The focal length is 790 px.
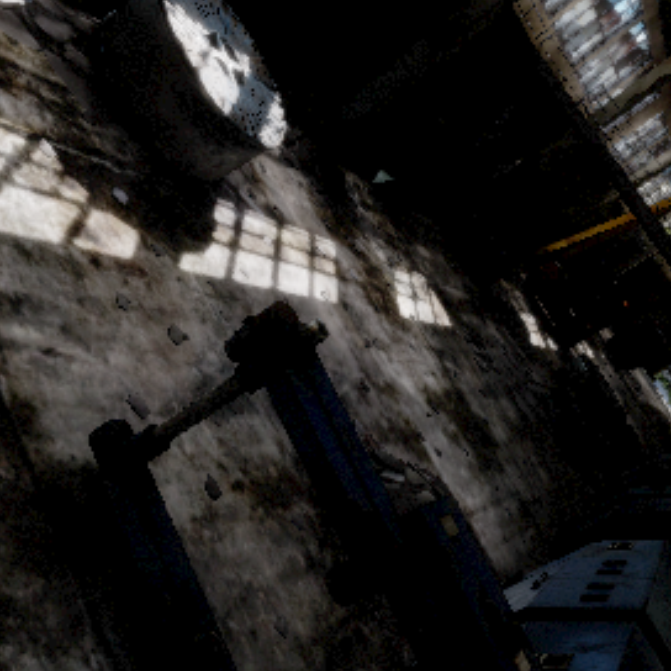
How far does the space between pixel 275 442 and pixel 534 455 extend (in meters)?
8.64

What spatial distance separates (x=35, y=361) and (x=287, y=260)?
16.7ft

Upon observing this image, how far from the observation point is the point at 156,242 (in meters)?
7.19

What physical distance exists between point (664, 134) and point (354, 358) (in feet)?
116

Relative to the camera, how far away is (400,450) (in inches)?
361

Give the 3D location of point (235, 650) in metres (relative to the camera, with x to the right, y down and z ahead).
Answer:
(-0.65, 2.01, 4.87)

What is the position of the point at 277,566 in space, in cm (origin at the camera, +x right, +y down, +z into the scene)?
(-45, 174, 578)

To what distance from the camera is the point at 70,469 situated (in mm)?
4604

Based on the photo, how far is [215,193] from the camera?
9060mm

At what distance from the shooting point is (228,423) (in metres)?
6.39

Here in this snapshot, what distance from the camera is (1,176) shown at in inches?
228

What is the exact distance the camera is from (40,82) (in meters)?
7.16

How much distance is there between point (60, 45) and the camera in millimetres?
7949

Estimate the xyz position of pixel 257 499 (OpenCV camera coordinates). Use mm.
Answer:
(-626, 1303, 6085)

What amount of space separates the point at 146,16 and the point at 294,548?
5.34m

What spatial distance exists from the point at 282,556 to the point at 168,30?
5062mm

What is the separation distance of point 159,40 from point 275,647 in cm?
573

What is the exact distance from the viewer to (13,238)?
18.0ft
